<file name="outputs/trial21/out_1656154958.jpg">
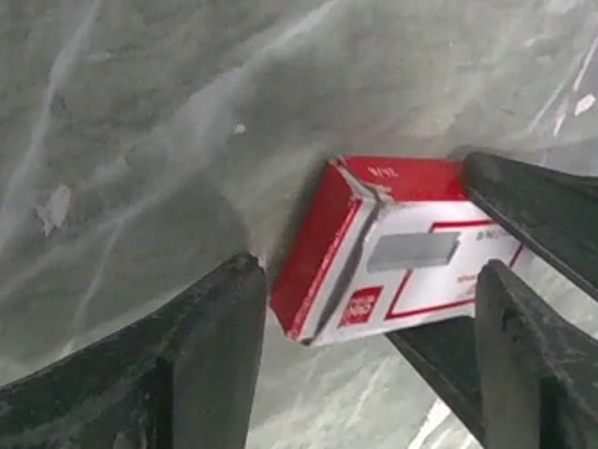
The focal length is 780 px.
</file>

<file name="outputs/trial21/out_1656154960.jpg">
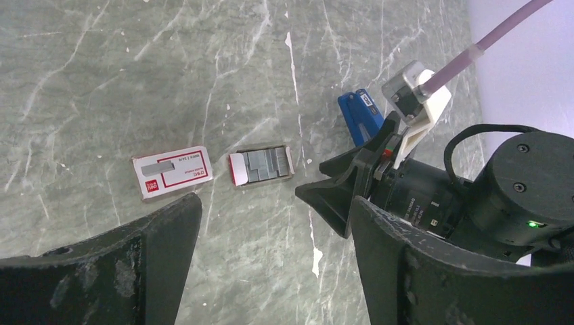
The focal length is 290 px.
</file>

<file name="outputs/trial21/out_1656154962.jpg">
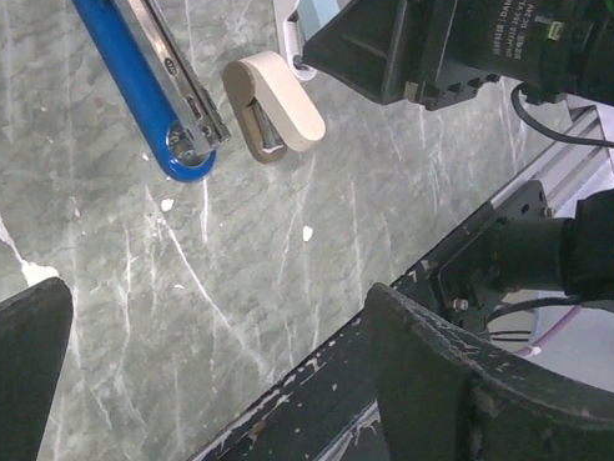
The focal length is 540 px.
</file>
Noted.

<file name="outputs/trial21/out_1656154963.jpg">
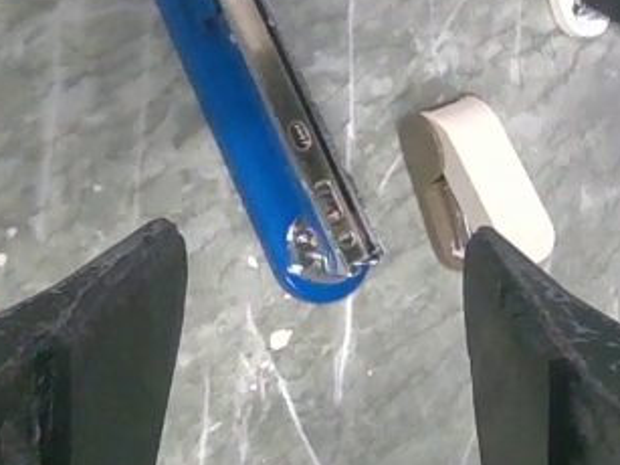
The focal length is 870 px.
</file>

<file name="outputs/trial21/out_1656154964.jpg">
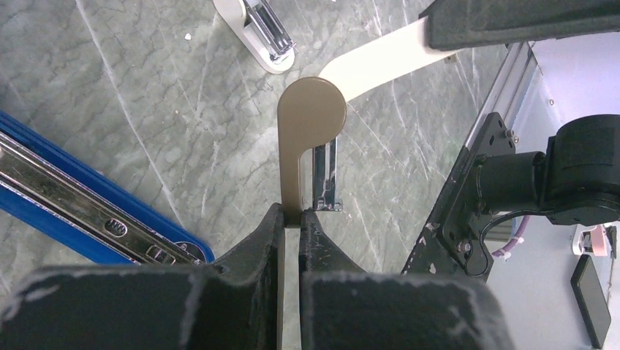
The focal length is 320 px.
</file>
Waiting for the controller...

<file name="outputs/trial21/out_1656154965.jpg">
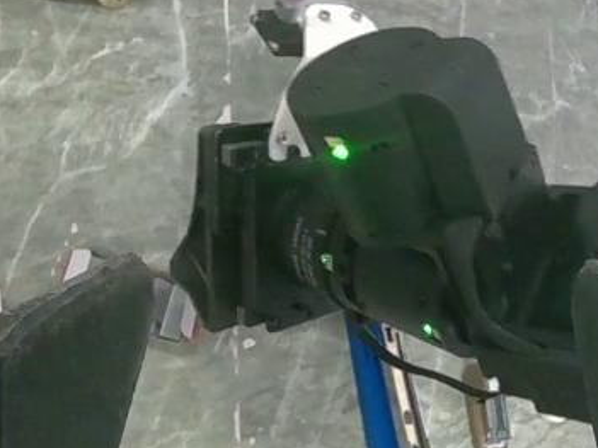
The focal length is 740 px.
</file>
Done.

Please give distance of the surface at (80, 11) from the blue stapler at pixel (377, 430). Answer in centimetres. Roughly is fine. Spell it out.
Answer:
Thirty-five centimetres.
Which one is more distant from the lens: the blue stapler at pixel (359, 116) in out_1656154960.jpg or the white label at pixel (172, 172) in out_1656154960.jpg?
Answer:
The blue stapler.
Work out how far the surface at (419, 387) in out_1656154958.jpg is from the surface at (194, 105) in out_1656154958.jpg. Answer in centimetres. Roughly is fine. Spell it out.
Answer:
Fifteen centimetres.
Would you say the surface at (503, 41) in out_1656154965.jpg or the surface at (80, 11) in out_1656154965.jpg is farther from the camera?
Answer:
The surface at (503, 41) in out_1656154965.jpg.
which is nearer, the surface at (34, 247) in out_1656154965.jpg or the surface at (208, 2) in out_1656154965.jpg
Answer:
The surface at (34, 247) in out_1656154965.jpg.
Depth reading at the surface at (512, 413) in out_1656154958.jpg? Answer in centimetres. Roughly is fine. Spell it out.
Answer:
Ten centimetres.
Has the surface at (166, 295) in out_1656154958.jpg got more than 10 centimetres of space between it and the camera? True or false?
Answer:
True.
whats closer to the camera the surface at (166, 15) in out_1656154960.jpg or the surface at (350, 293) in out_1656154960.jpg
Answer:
The surface at (166, 15) in out_1656154960.jpg.
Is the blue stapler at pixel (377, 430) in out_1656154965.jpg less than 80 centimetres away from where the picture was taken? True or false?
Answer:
True.
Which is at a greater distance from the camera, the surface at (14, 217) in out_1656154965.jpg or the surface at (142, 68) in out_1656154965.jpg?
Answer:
The surface at (142, 68) in out_1656154965.jpg.
